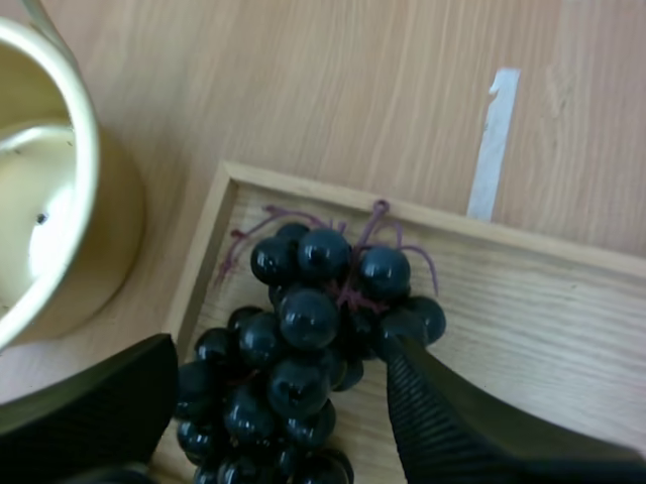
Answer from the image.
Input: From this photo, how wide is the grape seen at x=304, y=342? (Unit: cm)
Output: 2.1 centimeters.
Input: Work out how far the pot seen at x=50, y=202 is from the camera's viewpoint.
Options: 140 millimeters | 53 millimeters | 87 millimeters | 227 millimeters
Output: 227 millimeters
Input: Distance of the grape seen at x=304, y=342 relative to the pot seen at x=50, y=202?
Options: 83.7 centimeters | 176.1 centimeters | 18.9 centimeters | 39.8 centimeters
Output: 18.9 centimeters
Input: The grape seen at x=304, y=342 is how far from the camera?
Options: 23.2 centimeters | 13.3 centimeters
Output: 13.3 centimeters
